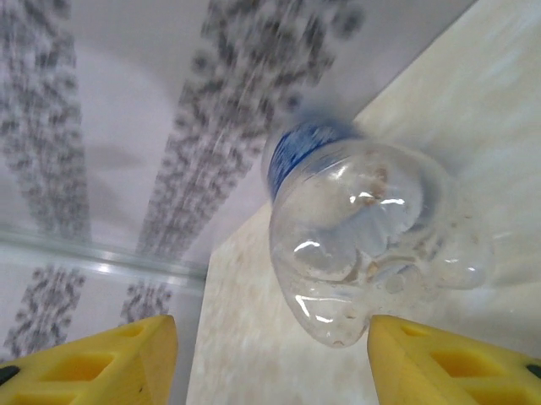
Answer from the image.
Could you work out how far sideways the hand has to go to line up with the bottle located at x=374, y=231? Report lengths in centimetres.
Right 3.1 centimetres
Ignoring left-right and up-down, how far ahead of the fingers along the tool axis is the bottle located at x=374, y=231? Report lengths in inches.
0.7 inches
